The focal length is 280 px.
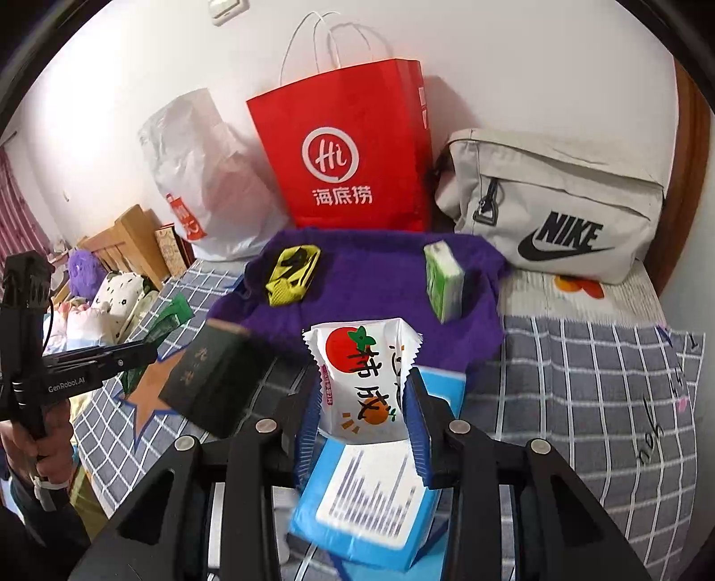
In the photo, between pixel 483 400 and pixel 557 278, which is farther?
pixel 557 278

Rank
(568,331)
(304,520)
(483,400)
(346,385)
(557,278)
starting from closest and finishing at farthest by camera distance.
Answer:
(346,385) < (304,520) < (483,400) < (568,331) < (557,278)

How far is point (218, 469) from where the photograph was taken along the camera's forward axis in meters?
0.06

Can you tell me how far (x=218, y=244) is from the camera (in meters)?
0.44

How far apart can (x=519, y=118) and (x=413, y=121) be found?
0.611 ft

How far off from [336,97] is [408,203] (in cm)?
17.2

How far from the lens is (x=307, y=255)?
401mm

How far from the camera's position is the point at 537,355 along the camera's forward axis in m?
0.24

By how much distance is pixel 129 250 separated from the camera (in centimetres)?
83.0

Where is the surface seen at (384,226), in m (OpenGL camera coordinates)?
(0.031, 0.115, -0.394)

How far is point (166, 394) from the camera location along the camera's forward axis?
9.08 inches

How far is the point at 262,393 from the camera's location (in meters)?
0.29

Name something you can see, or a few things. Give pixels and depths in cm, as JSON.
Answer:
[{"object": "yellow-and-black pouch", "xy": [293, 267], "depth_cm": 39.6}, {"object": "dark green booklet", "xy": [209, 380], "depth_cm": 23.7}, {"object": "small green tissue pack", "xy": [442, 279], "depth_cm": 25.8}, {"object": "white Miniso plastic bag", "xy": [206, 178], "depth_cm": 34.0}, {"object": "white snack packet", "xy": [362, 380], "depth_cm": 11.5}, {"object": "blue box", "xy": [370, 487], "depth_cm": 15.5}]

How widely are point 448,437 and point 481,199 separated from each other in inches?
12.60

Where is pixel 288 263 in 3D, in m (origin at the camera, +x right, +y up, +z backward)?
(-0.115, 0.063, -0.409)

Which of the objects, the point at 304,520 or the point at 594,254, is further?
the point at 594,254

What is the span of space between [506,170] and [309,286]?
305 mm

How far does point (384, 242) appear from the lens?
39.1 centimetres
